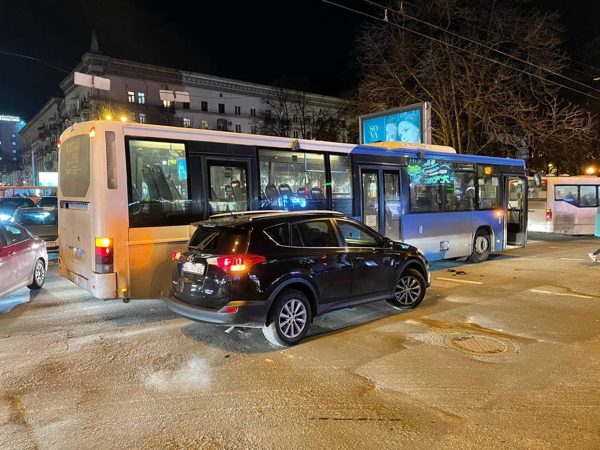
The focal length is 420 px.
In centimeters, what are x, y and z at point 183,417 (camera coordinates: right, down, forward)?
(-103, 170, 368)

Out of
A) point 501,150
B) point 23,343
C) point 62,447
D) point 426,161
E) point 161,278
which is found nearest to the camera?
point 62,447

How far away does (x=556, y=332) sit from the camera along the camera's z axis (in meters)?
5.95

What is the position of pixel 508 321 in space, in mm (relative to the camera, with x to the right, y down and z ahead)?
(3242, 1499, 6473)

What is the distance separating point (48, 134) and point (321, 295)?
7418 cm

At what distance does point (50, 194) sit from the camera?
48875mm

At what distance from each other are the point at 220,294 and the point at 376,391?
211 centimetres

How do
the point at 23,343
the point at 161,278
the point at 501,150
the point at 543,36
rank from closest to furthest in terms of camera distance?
the point at 23,343 < the point at 161,278 < the point at 543,36 < the point at 501,150

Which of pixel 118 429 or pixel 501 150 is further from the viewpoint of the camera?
pixel 501 150

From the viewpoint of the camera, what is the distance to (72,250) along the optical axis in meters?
7.23

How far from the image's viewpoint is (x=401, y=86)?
21.8 meters

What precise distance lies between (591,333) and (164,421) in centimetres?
574

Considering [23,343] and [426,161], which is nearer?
[23,343]

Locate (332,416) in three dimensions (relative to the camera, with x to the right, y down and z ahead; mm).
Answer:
(289, 1696, 3686)

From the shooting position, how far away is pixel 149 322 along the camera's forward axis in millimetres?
6676

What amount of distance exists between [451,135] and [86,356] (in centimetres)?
2154

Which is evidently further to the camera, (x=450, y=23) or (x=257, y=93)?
(x=257, y=93)

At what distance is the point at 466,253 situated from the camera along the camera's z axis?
11.8 metres

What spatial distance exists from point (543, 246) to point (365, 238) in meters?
12.7

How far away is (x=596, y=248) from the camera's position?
15.0 metres

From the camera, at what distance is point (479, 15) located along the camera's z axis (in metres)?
20.0

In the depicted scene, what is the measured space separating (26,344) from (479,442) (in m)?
5.55

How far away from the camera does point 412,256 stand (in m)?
7.09
